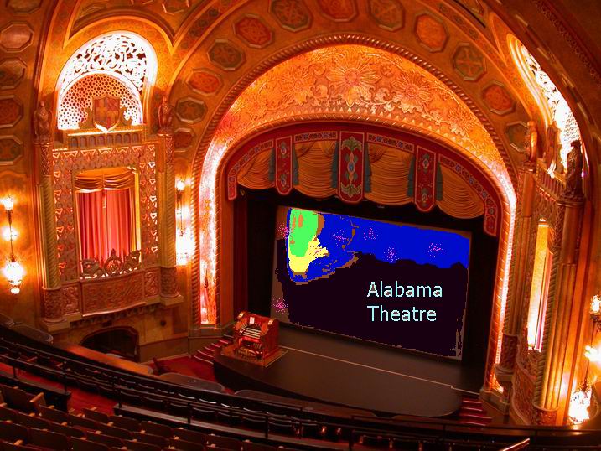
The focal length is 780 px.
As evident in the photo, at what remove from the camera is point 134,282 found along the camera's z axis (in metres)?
13.2

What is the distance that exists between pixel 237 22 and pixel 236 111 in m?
1.90

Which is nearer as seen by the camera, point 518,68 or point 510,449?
point 510,449

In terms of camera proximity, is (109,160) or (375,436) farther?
(109,160)

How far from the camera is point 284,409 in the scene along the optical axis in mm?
8828

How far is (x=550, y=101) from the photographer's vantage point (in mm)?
9352

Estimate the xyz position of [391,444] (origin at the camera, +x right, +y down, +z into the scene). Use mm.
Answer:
(976, 2364, 8359)

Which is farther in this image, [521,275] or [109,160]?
[109,160]

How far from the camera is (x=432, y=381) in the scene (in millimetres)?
12789

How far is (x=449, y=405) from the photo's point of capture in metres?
11.9

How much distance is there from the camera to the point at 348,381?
12695 mm

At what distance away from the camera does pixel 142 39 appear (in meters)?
11.9

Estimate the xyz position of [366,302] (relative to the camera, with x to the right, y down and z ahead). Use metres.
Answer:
(1.22, 1.42, 14.34)

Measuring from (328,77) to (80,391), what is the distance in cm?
612

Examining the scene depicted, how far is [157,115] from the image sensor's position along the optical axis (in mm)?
12773

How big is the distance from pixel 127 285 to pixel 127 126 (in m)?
2.67

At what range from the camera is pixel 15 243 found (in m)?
11.9

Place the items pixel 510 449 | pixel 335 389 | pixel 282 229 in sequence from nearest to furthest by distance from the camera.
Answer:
pixel 510 449
pixel 335 389
pixel 282 229

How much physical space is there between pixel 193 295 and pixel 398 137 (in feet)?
15.4

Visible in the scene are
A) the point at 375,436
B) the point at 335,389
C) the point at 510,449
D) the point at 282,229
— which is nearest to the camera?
the point at 510,449

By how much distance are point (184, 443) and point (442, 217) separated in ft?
23.2

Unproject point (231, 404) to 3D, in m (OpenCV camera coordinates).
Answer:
(-0.79, 2.07, 8.96)

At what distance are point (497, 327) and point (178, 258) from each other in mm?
5571
